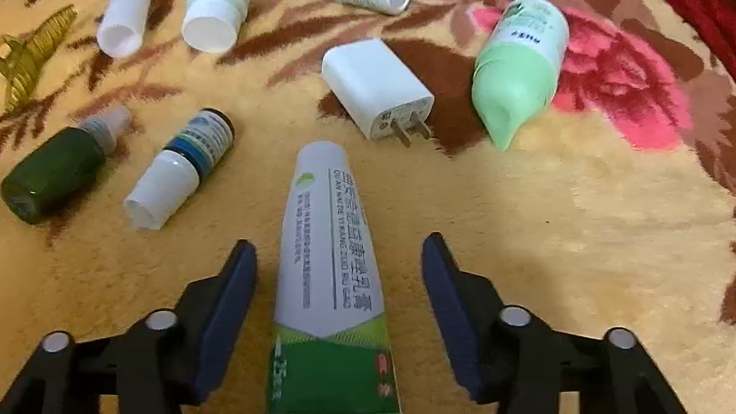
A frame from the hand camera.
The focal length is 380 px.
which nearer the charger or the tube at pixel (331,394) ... The tube.
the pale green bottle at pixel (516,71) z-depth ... 17.5 cm.
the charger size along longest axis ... 6.0 cm.
